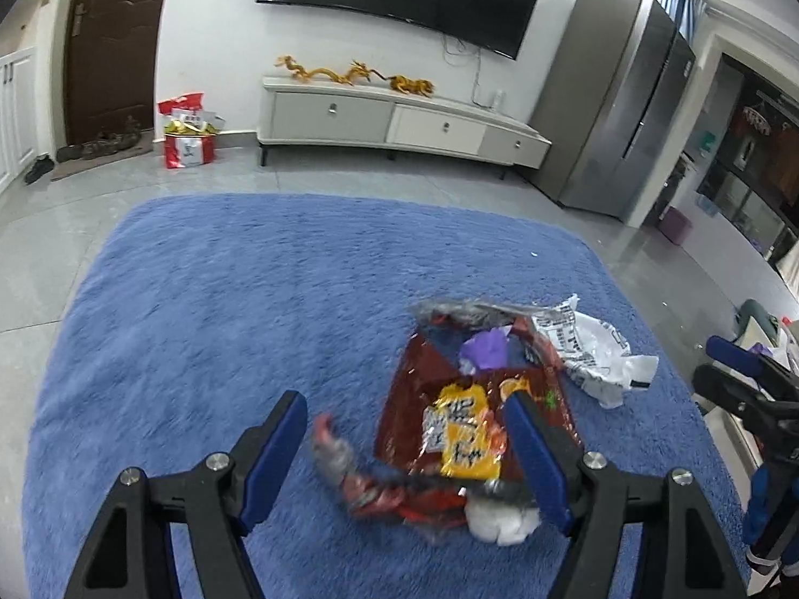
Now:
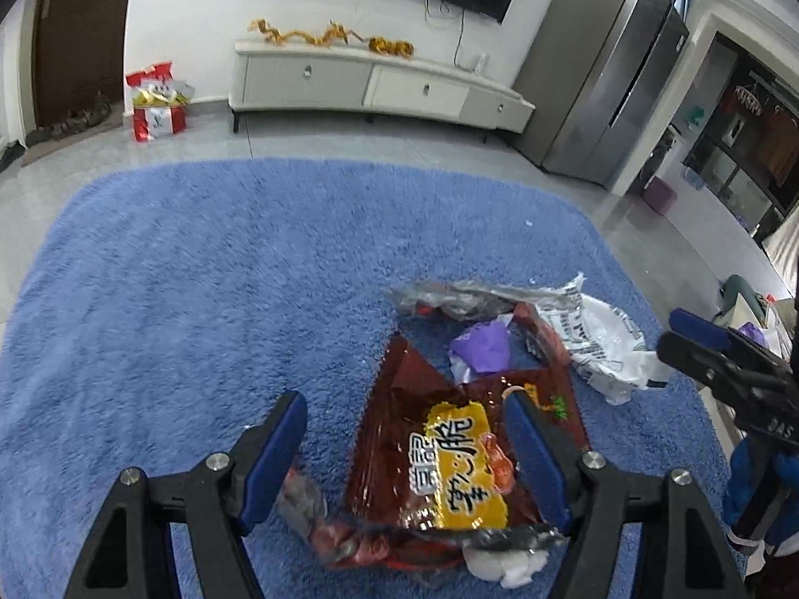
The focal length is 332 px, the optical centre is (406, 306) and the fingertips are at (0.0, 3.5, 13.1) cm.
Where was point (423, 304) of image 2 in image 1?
[437, 313]
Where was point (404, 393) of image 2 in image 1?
[421, 378]
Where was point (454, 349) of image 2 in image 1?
[463, 353]
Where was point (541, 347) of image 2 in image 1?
[537, 355]
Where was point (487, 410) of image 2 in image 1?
[487, 394]
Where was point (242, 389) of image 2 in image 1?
[290, 377]
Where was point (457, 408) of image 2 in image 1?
[463, 390]
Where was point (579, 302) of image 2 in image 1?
[572, 318]
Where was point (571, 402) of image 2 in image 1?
[563, 400]
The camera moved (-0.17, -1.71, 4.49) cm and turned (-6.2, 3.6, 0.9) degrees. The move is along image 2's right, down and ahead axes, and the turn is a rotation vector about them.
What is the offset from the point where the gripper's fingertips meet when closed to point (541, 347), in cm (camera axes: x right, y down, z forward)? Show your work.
In image 1: (537, 355)
Lens distortion: small
With the camera's turn undone = (537, 355) rotated by (6.2, -3.6, -0.9) degrees = (513, 316)
Parallax in y = 316 - 347 = -31 px
Pixels from centre = 316 - 306 = 10 px
Depth = (focal length · move down - pixels from centre · move ahead) / parallax = (332 · (-1.71) - 10 · 4.49) / (-31) = (-567.72 - 44.9) / (-31) = -612.62 / (-31) = 19.8 cm
Right of the camera ≈ 8.6 cm
Down from the camera ≈ 2.6 cm
From the fingertips = (right, down, depth) - fingertips = (8.6, 2.6, 19.8) - (0.0, 3.5, 13.1) = (8.6, -0.9, 6.7) cm
Is that point where the fingertips would close? no
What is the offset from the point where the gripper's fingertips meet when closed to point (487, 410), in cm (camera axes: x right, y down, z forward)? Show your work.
In image 1: (487, 394)
Lens distortion: small
With the camera's turn undone = (487, 394) rotated by (6.2, -3.6, -0.9) degrees = (465, 355)
Parallax in y = 355 - 410 = -55 px
Pixels from centre = 355 - 306 = 49 px
Depth = (focal length · move down - pixels from centre · move ahead) / parallax = (332 · (-1.71) - 49 · 4.49) / (-55) = (-567.72 - 220.01) / (-55) = -787.73 / (-55) = 14.3 cm
Right of the camera ≈ 3.7 cm
Down from the camera ≈ 4.7 cm
From the fingertips = (right, down, depth) - fingertips = (3.7, 4.7, 14.3) - (0.0, 3.5, 13.1) = (3.7, 1.2, 1.2) cm
Is that point where the fingertips would close? maybe
